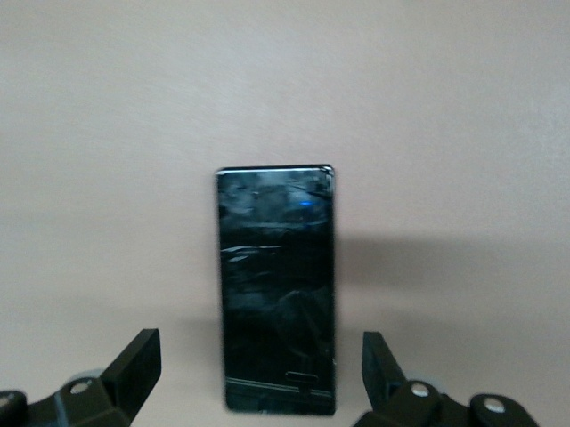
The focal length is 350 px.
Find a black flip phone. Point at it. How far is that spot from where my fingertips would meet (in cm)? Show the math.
Where the fingertips would meet: pixel (264, 340), depth ≈ 16.4 cm
Black flip phone: pixel (276, 208), depth ≈ 20.9 cm
Forward = object depth − fingertip depth = 20.9 − 16.4 = 4.5 cm
Right of the fingertips ≈ 0.4 cm
Down from the fingertips ≈ -6.4 cm
Straight-line distance = √(forward² + right² + down²) = √(4.5² + 0.4² + (-6.4)²) = 7.8 cm
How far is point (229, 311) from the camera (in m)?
0.22
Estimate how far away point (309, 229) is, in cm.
20.9
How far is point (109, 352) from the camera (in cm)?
23.5
